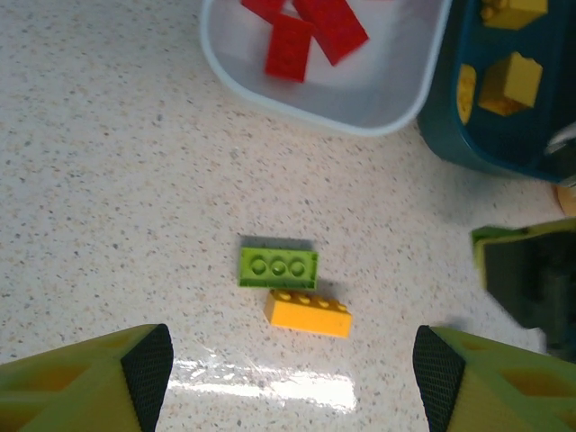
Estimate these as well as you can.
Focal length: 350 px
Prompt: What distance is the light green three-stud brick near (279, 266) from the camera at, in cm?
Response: 28 centimeters.

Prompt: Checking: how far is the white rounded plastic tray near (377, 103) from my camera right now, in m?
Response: 0.31 meters.

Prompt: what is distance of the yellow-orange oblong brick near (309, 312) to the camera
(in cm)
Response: 27 centimeters.

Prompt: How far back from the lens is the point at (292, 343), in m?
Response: 0.30 meters.

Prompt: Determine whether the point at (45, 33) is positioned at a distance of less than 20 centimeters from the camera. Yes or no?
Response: No.

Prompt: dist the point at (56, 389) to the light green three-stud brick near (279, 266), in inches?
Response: 9 inches.

